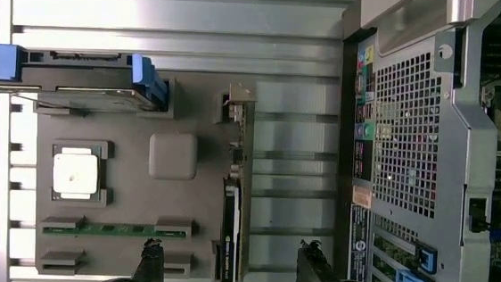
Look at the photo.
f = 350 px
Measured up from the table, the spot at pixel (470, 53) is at one hundred fifty-two millimetres.
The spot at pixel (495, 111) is seventeen millimetres above the table.
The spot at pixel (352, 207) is fifteen millimetres above the table.
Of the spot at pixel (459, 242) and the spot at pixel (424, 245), the spot at pixel (459, 242) is higher.
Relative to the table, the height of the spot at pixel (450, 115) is one hundred fifty-two millimetres.
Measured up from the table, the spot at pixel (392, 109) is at eighty-three millimetres.
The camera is three hundred sixty-two millimetres above the table.
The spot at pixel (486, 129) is one hundred sixty-seven millimetres above the table.
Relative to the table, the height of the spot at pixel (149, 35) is zero millimetres.
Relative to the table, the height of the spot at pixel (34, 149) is zero millimetres.
